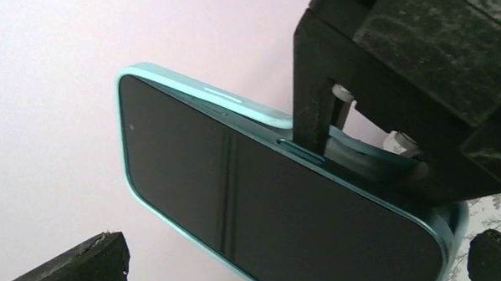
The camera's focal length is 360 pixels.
* **the phone along-axis offset from fingertips (cm):** 3.2
* **sideways move to the phone (cm; count right as positive):** -1.0
